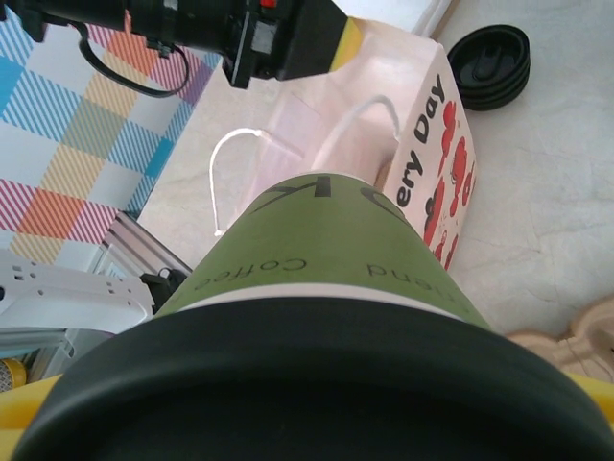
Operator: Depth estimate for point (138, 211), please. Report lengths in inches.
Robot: 31.0 inches
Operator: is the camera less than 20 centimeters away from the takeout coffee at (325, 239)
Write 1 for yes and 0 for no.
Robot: 1
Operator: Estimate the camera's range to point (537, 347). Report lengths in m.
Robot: 0.334 meters
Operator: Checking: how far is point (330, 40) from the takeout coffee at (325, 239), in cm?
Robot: 20.0 centimeters
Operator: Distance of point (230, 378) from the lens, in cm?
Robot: 5.1 centimeters
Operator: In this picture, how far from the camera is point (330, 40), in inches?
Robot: 9.5 inches
